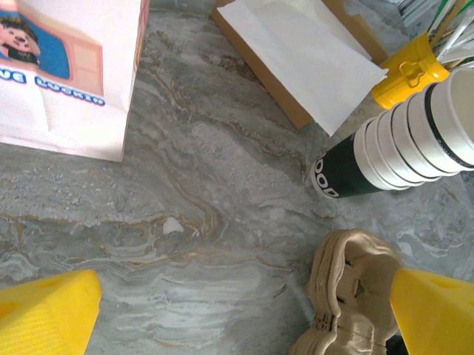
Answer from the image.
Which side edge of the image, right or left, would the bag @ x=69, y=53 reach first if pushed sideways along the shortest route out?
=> Left
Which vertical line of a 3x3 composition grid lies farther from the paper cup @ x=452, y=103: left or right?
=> Left
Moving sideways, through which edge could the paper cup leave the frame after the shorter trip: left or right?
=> Right
